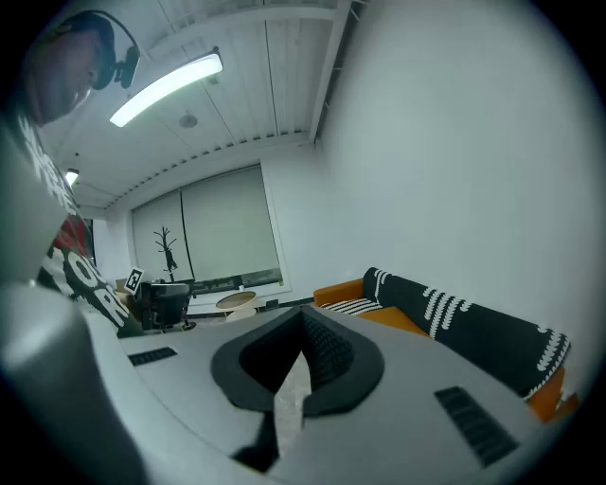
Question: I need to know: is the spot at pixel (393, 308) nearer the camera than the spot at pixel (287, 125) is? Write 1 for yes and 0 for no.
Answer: 1

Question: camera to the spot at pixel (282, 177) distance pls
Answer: 2.16 m

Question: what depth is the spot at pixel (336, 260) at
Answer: 2.24 m

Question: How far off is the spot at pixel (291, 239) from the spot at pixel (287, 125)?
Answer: 1.80 m

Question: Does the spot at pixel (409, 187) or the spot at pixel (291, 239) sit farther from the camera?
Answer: the spot at pixel (291, 239)

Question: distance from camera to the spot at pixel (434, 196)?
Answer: 0.59 m

